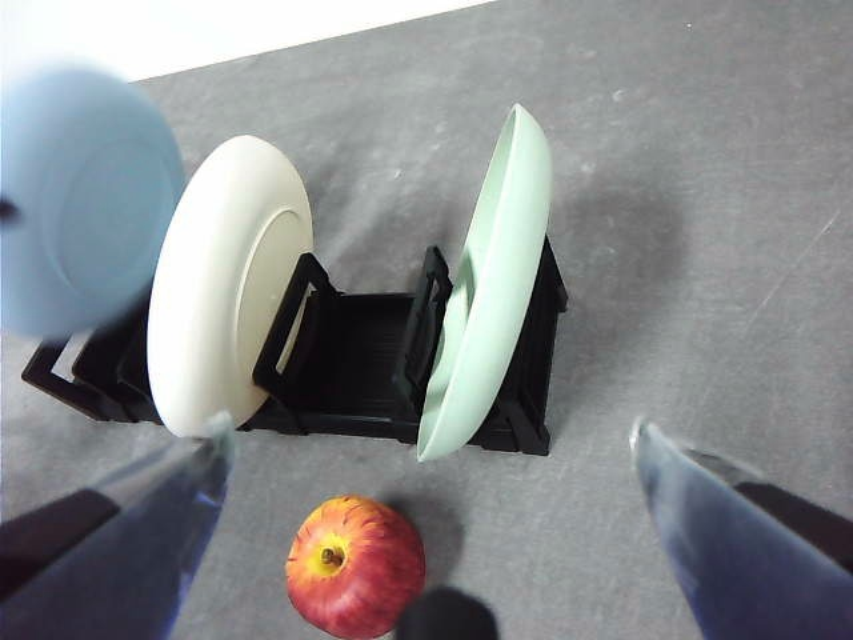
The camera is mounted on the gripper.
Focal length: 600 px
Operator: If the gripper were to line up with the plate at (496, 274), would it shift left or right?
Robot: right
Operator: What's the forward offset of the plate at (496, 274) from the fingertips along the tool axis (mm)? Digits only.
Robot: 121
